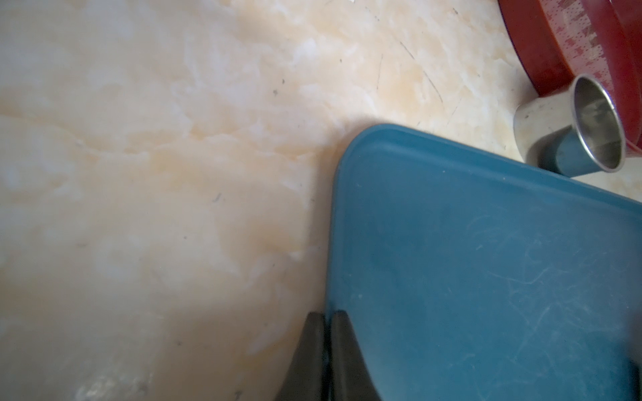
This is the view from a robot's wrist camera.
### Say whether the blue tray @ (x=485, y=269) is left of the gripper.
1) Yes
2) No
2) No

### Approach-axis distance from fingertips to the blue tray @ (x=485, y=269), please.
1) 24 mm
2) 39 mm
2) 39 mm

